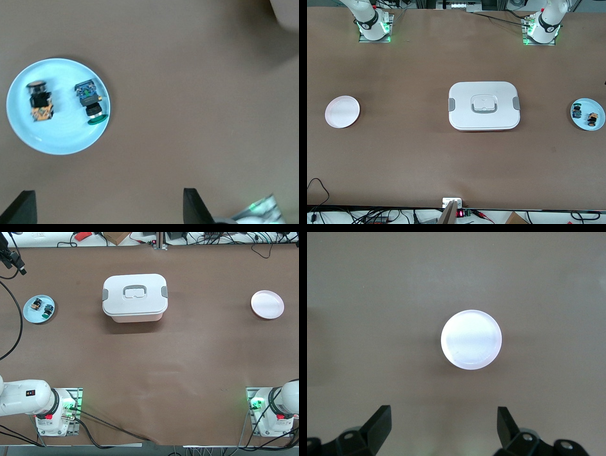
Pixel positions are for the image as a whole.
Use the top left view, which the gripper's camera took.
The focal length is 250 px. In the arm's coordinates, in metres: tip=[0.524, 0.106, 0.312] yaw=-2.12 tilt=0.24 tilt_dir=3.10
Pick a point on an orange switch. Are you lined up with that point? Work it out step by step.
Orange switch: at (39, 101)
Spot straight below the gripper: (100, 85)
Offset right in the image ≈ -0.108 m
Offset up in the image ≈ -0.018 m
Image right, in the arm's axes = (cos(yaw), sin(yaw)) = (cos(-2.12), sin(-2.12)) = (-0.522, -0.853)
Image up, in the arm's axes = (-sin(yaw), cos(yaw)) = (0.853, -0.522)
Move = offset right × image right + offset up × image up = -0.108 × (-0.522, -0.853) + (-0.018) × (0.853, -0.522) = (0.041, 0.102) m
Goal = tip + move = (0.524, 0.106) + (0.041, 0.102) = (0.565, 0.208) m
Length of the move = √(0.041² + 0.102²) = 0.110 m
Lined up (within 0.02 m)? 0.110 ≥ 0.02, so no
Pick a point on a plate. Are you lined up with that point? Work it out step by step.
Plate: at (63, 134)
Spot straight below the gripper: (100, 85)
Offset right in the image ≈ -0.076 m
Offset up in the image ≈ -0.096 m
Image right, in the arm's axes = (cos(yaw), sin(yaw)) = (cos(-2.12), sin(-2.12)) = (-0.522, -0.853)
Image up, in the arm's axes = (-sin(yaw), cos(yaw)) = (0.853, -0.522)
Move = offset right × image right + offset up × image up = -0.076 × (-0.522, -0.853) + (-0.096) × (0.853, -0.522) = (-0.042, 0.115) m
Goal = tip + move = (0.524, 0.106) + (-0.042, 0.115) = (0.482, 0.221) m
Length of the move = √((-0.042)² + 0.115²) = 0.122 m
Lined up (within 0.02 m)? 0.122 ≥ 0.02, so no
